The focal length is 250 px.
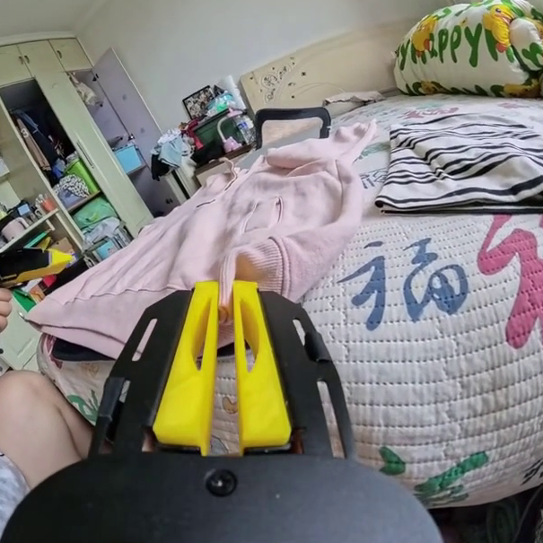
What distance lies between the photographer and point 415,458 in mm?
136

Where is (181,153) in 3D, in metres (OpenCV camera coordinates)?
(-0.830, -1.164, 2.193)

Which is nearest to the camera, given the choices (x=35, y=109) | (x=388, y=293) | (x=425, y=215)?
(x=388, y=293)

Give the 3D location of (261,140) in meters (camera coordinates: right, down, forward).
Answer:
(-0.045, -0.967, 1.740)

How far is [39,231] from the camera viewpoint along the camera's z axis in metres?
1.713

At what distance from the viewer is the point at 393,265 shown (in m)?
0.228

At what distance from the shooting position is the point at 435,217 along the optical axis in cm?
26.5

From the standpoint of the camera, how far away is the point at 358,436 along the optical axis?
15.4 centimetres

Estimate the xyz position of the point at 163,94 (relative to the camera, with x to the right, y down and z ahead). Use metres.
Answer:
(-1.138, -2.064, 2.319)

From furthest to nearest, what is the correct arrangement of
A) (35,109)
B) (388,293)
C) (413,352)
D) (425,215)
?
(35,109) > (425,215) > (388,293) > (413,352)

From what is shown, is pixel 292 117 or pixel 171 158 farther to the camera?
pixel 171 158

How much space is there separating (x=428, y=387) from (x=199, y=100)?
9.858ft

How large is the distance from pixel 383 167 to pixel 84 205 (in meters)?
2.778

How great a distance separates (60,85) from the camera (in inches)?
66.95

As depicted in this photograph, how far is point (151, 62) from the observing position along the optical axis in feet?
6.852

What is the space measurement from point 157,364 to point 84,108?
135.06 inches

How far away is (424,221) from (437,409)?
205 millimetres

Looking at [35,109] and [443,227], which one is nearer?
[443,227]

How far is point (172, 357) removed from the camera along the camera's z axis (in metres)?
0.074

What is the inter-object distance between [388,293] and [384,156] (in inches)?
16.10

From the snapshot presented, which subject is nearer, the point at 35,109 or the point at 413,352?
the point at 413,352

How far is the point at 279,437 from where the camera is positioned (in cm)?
5.7

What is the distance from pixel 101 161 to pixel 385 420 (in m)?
3.107
